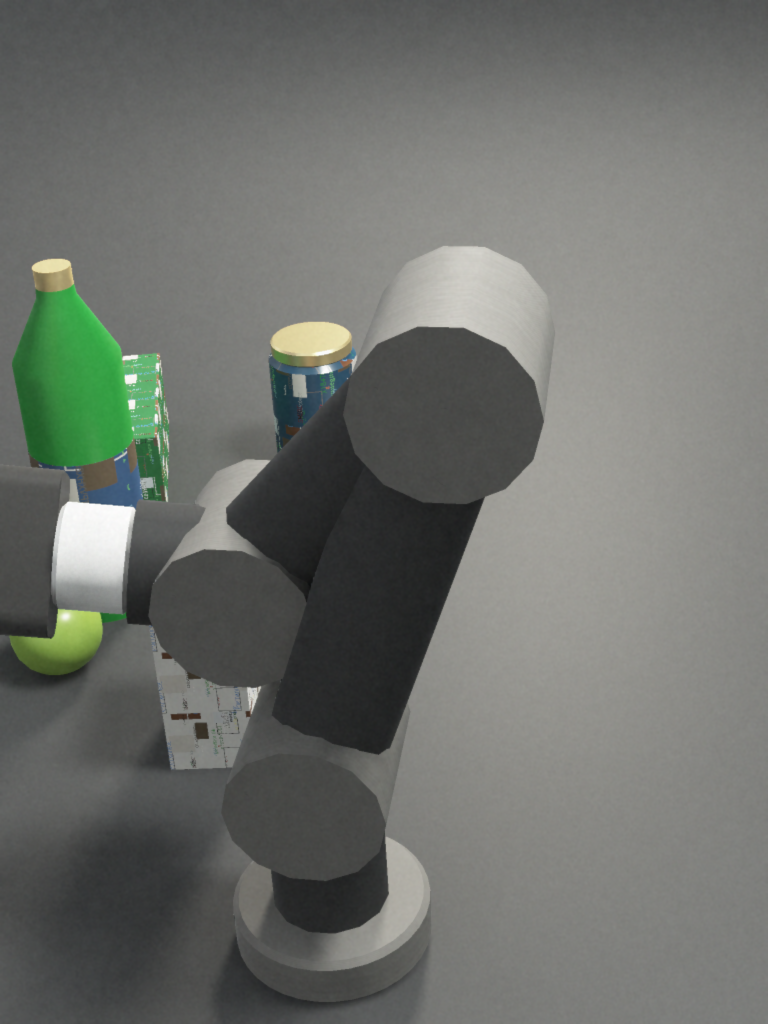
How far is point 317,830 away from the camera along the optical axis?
87.5 cm

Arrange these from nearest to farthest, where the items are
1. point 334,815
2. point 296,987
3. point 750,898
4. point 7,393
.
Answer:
1. point 334,815
2. point 296,987
3. point 750,898
4. point 7,393

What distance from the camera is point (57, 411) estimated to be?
1207mm

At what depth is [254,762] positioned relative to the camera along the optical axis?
0.856m

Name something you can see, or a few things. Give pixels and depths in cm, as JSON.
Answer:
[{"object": "box", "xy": [149, 422], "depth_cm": 145.0}]

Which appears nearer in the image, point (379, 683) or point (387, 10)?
point (379, 683)

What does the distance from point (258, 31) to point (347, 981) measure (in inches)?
104.50

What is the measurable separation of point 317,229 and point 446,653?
3.423 ft

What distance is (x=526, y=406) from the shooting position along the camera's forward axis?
0.717 metres

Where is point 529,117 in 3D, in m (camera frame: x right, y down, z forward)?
(0.247, -0.670, 2.570)

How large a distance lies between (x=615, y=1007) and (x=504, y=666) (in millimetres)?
356

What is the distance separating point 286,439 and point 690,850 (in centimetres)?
63.0

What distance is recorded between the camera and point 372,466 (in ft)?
2.448

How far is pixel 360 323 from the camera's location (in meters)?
1.846

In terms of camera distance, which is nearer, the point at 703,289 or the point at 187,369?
the point at 187,369

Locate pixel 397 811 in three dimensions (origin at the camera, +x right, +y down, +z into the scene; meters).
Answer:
(0.010, 0.215, 1.084)

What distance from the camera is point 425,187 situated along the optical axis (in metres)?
2.278

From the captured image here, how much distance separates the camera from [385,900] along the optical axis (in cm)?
96.1
